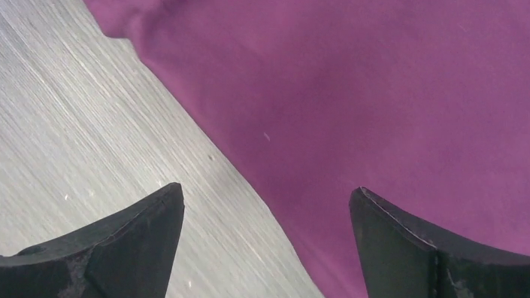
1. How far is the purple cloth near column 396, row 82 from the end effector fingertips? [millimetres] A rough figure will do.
122
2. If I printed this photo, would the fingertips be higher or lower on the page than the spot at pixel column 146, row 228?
higher
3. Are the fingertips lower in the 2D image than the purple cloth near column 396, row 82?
yes
